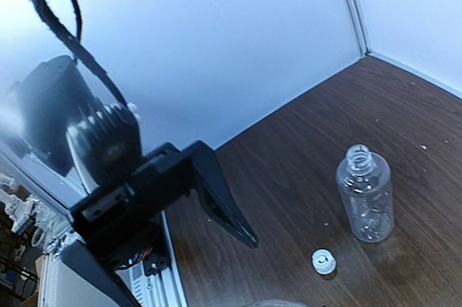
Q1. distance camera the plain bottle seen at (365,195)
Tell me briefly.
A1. From the lens, the plain bottle seen at (365,195) is about 32.0 cm away.

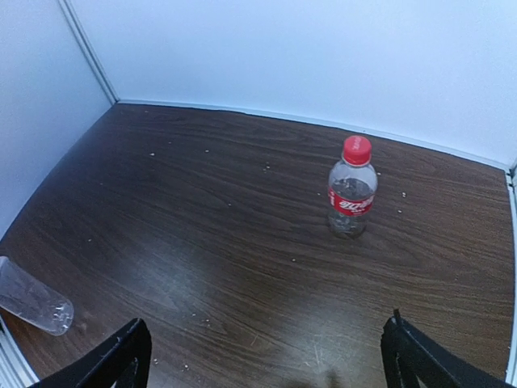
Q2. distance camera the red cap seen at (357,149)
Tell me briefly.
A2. From the lens, the red cap seen at (357,149) is about 27.5 cm away.

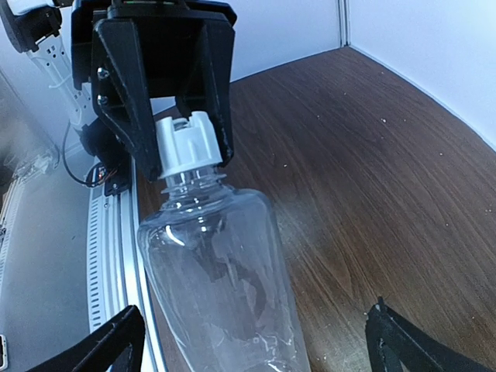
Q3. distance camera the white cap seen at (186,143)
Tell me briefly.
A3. From the lens, the white cap seen at (186,143) is about 10.7 cm away.

